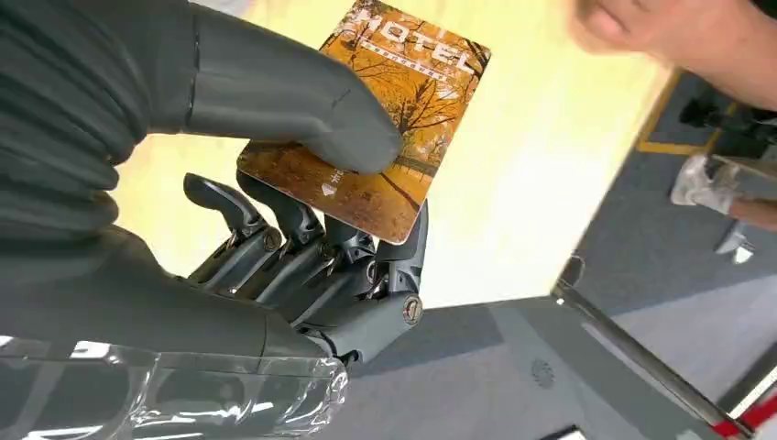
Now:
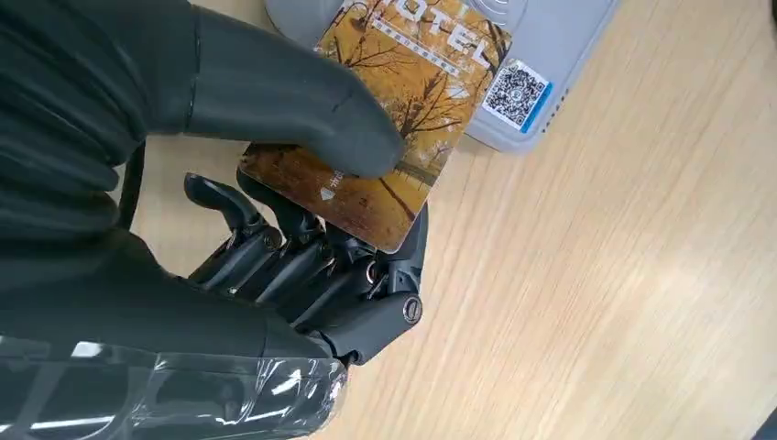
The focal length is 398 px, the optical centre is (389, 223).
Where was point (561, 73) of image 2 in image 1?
out of view
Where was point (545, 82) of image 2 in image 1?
out of view
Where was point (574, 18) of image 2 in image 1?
out of view
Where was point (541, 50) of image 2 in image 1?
out of view
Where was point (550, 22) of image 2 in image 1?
out of view
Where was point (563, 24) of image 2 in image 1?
out of view
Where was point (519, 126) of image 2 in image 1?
out of view
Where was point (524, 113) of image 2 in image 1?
out of view
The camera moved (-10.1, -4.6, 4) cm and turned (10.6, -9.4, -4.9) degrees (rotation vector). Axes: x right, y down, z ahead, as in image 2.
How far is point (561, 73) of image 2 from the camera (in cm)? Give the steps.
Match in image 1: out of view, so can't triangulate
Depth by eye ≈ 14.9 cm
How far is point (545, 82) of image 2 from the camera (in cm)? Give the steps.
Match in image 1: out of view, so can't triangulate
Depth by eye ≈ 14.9 cm
